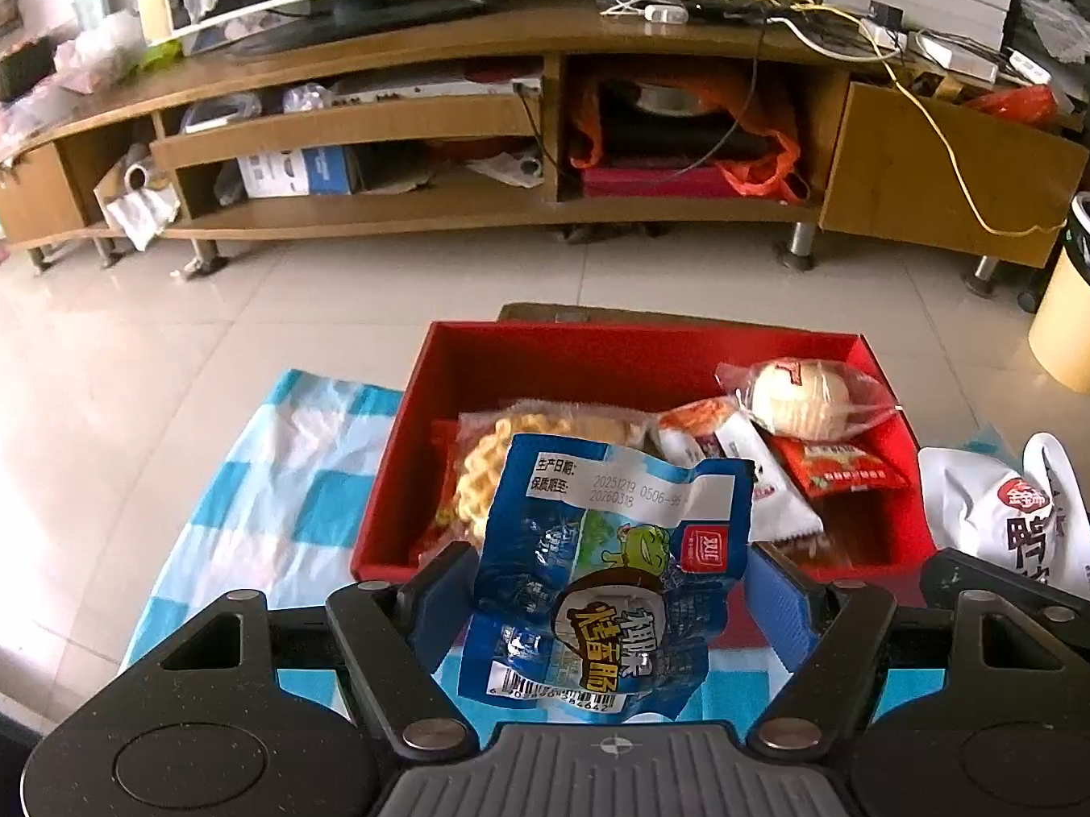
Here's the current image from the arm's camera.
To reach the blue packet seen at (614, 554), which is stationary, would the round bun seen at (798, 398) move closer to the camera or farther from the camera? Closer.
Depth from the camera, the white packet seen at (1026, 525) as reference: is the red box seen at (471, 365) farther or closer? Farther.
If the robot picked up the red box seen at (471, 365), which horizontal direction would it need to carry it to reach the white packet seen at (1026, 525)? Right.
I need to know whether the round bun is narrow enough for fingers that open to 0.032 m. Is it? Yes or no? No.
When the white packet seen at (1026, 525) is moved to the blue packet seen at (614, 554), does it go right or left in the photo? Left.
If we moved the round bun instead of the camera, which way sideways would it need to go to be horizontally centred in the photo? Left.
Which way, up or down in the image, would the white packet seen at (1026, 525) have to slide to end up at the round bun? Up.
